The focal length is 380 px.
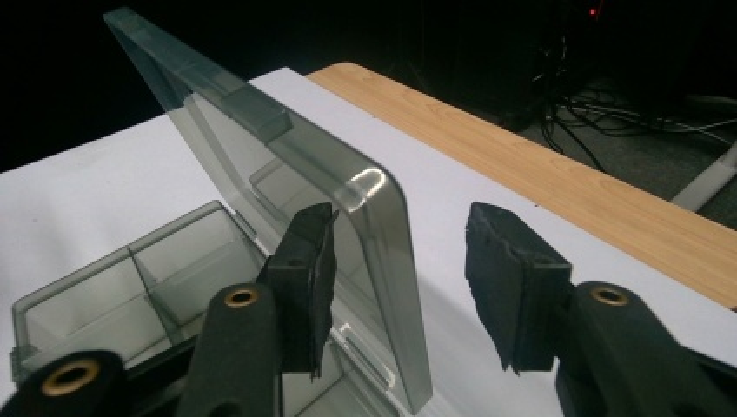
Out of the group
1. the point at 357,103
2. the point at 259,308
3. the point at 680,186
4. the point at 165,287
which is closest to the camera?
the point at 259,308

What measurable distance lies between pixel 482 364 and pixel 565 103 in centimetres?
167.0

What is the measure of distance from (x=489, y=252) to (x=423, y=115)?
0.381 m

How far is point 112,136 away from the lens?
434 mm

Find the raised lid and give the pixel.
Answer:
[287,164]

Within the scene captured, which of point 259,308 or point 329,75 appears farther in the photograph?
point 329,75

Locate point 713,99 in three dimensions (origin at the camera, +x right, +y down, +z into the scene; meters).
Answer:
(1.342, -0.421, 1.458)

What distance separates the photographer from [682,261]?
0.269 metres

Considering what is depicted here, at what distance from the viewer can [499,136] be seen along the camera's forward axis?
40.2cm

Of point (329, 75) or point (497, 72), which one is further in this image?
point (497, 72)

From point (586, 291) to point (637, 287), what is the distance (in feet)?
0.722

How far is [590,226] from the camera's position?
300mm

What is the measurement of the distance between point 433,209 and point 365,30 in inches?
38.54

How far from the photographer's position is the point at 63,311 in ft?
0.731

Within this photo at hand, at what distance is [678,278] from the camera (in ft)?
0.852

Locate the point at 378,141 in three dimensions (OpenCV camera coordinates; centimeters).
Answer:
(1.0, -6.7, 38.1)

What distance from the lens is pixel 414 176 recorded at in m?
0.336

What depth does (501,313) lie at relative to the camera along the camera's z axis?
79mm
